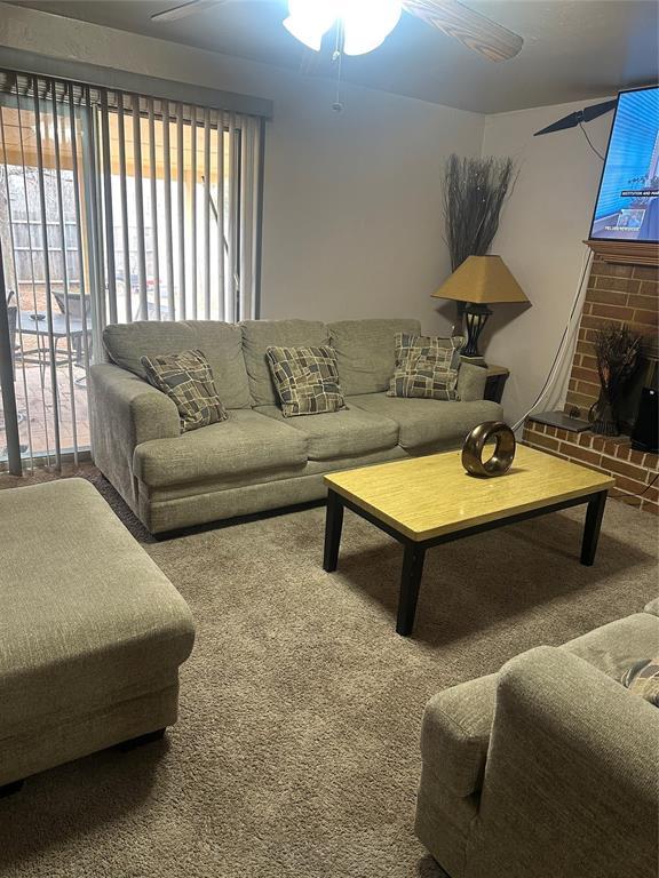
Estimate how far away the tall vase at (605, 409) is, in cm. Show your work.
Opposite edges: (601, 387), (604, 435)
Real size ~ 30.6 cm
Size in pixels = sqrt((604 - 601)**2 + (435 - 387)**2) = 48 px
Focal length ~ 620 px
Distance = focal length * real size / size in pixels = 620 * 30.6 / 48 = 395.2 cm
